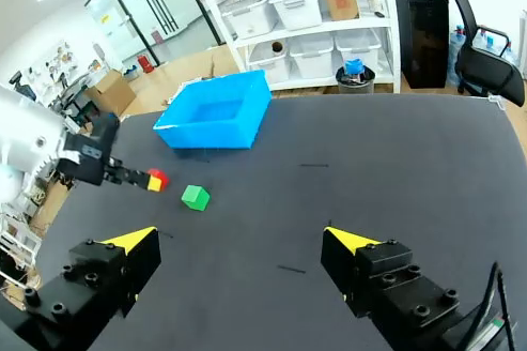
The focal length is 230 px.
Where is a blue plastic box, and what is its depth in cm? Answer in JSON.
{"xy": [216, 113], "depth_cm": 54.0}
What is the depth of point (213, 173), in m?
0.408
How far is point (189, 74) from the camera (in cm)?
291.5
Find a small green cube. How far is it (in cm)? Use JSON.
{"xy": [195, 196], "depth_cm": 34.8}
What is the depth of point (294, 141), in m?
0.387
